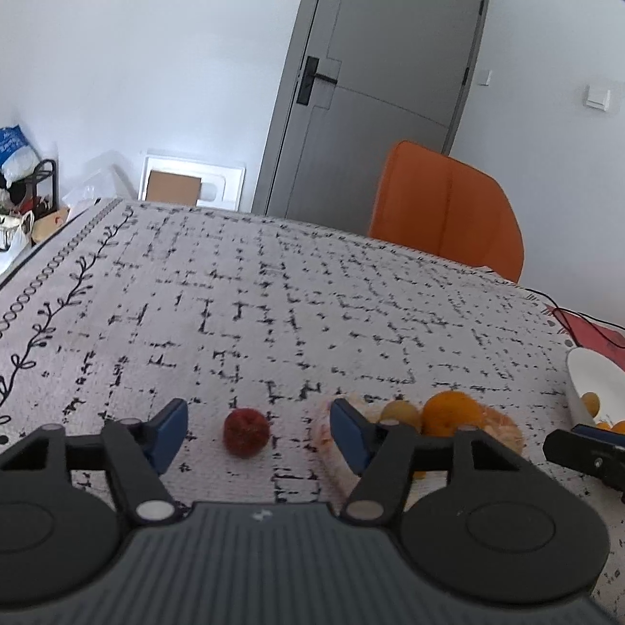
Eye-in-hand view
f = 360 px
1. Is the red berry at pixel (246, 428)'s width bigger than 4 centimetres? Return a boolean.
False
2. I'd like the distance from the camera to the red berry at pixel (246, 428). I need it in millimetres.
167
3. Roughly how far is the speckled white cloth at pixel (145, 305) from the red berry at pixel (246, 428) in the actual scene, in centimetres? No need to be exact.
13
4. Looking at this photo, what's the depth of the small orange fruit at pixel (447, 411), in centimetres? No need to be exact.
18
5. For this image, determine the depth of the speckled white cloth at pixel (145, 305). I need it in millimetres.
251
